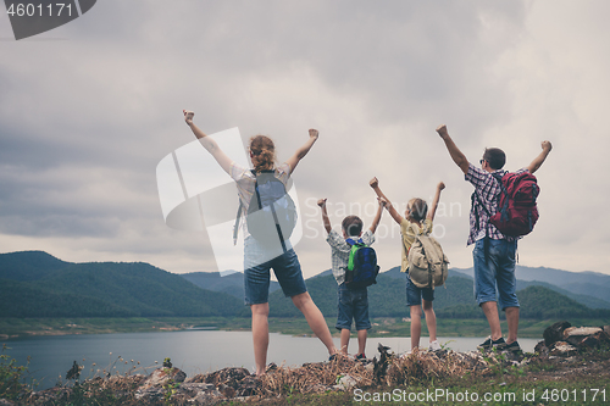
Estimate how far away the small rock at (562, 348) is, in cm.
509.0
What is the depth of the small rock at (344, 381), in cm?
413.5
